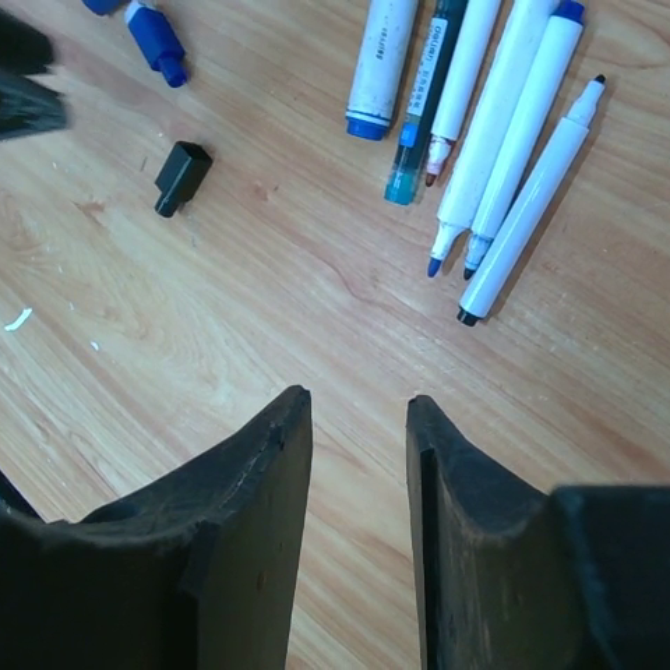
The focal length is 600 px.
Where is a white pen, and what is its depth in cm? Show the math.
Location: (570, 136)
Endpoints: (465, 322), (602, 76)
Apparent span = sqrt((602 - 465)**2 + (322 - 76)**2) = 282 px
Real span ~ 8.4 cm
Distance from the camera = focal length * real span / apparent span = 600 * 8.4 / 282 = 17.9 cm
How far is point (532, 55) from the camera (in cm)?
17.7
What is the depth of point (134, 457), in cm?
31.5
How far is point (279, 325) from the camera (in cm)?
25.2
